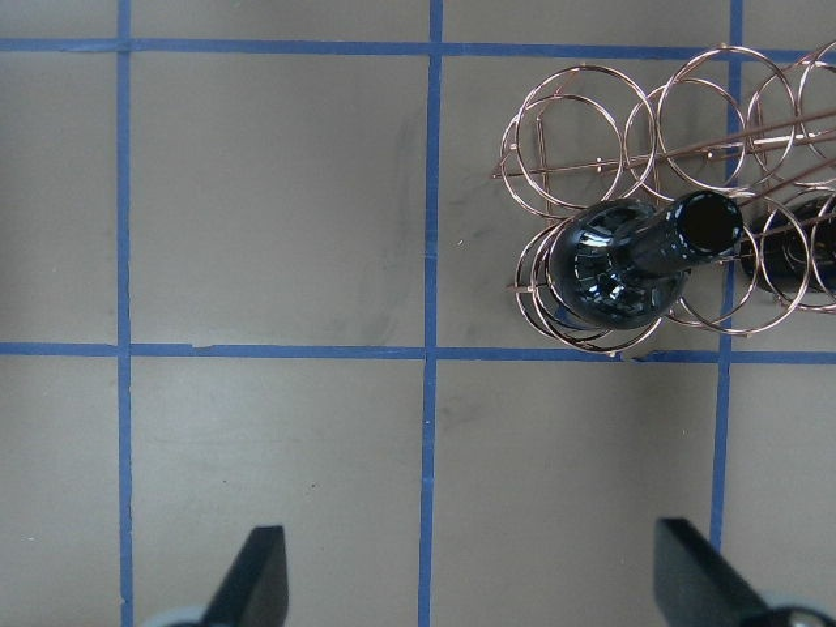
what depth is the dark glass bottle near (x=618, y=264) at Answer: approx. 11.5 inches
